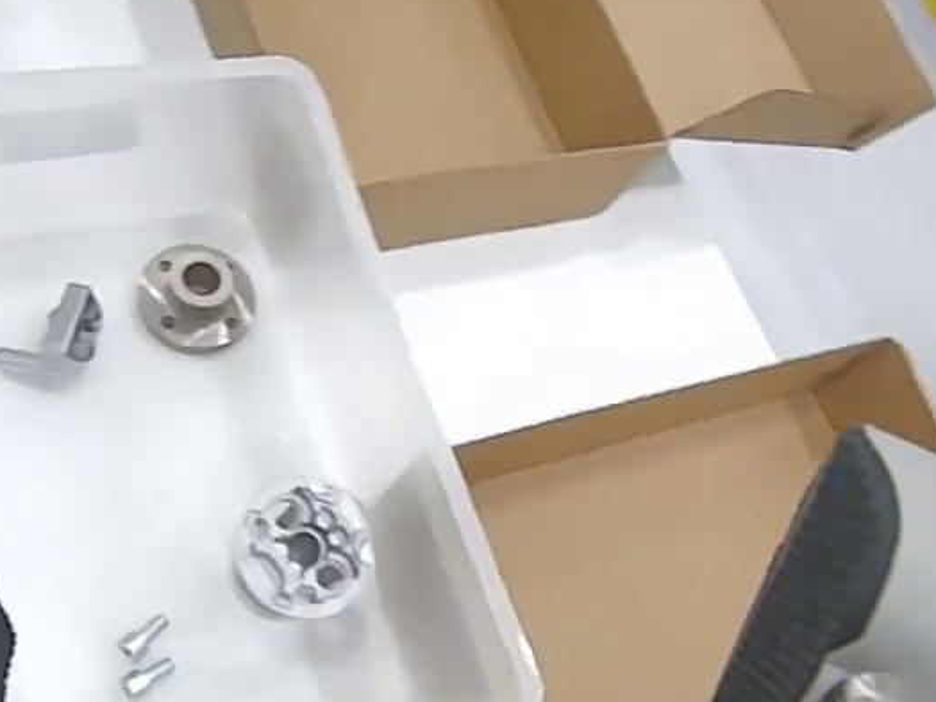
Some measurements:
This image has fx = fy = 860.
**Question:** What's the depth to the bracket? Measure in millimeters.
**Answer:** It's roughly 380 mm from the lens.

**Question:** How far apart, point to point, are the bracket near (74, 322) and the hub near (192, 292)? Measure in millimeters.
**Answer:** It comes to 57 mm.

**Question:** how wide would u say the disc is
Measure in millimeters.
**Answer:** 63 mm or so.

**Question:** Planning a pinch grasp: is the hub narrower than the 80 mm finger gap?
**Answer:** yes

